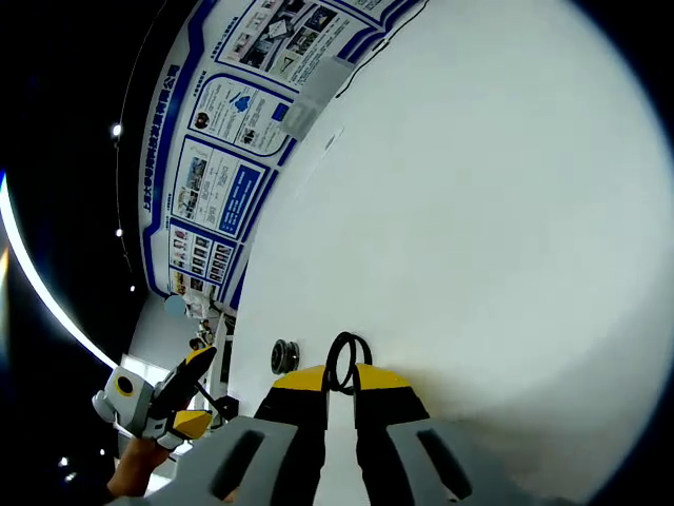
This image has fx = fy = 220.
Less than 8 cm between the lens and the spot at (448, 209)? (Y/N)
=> N
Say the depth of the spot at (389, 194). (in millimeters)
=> 181 mm
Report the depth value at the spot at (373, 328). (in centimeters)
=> 14.4 cm
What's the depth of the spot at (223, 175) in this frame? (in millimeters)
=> 2085 mm
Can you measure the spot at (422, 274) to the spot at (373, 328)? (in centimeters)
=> 5.0 cm
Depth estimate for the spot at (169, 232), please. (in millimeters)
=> 2478 mm
